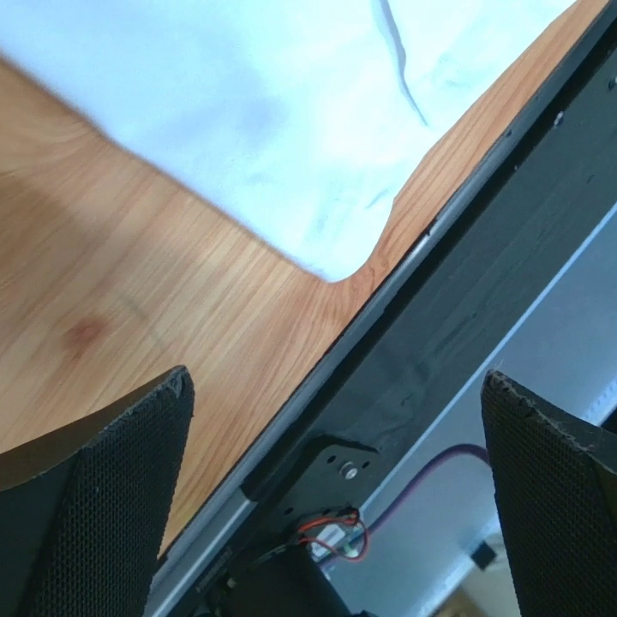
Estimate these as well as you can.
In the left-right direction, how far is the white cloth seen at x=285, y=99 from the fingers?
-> 17 mm left
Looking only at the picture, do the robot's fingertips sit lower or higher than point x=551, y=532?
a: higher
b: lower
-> a
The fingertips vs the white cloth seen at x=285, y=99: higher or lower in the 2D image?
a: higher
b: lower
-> b
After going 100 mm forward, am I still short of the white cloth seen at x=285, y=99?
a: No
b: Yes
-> a
